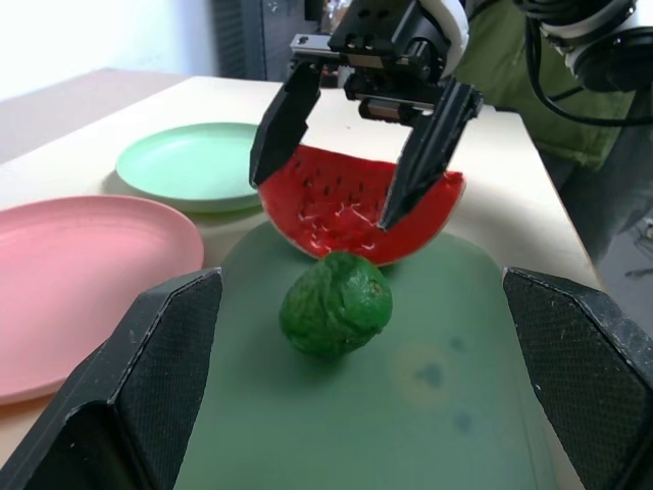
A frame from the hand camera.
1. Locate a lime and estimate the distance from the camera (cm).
(337,304), 19.7 centimetres
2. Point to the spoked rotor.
I can't tell, because I don't see any spoked rotor.
